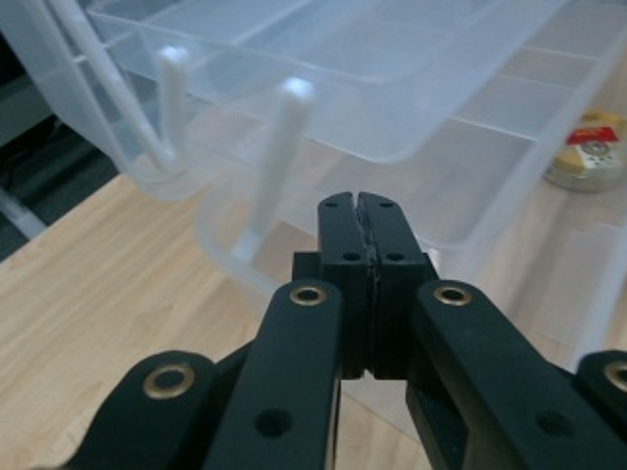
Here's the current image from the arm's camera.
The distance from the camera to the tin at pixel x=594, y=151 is 30 centimetres.
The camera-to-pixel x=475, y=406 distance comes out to 6 centimetres.
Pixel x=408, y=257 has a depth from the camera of 9 centimetres.
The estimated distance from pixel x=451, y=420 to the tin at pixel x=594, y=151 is 31 centimetres.
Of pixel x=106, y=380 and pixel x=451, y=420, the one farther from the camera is pixel x=106, y=380.
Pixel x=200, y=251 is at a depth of 35 centimetres.
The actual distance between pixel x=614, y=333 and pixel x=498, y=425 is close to 25 centimetres.
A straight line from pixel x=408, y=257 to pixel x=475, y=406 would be 4 centimetres long.
